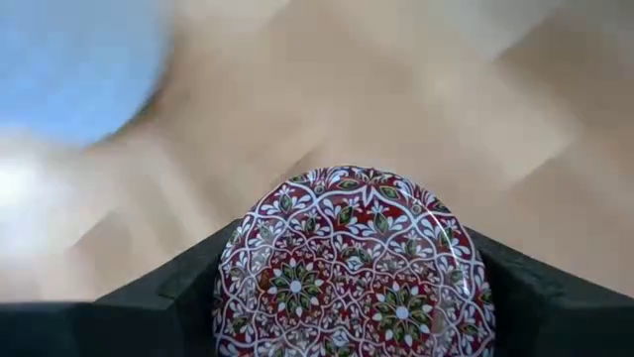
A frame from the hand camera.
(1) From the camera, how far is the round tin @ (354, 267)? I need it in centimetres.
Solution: 7.0 cm.
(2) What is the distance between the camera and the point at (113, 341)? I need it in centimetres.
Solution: 3.8 cm.
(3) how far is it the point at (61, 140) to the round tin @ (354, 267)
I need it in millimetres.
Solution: 250 mm.
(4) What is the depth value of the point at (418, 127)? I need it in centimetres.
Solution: 16.4 cm.
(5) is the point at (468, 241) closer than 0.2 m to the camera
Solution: Yes.
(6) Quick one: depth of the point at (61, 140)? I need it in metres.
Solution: 0.226 m.
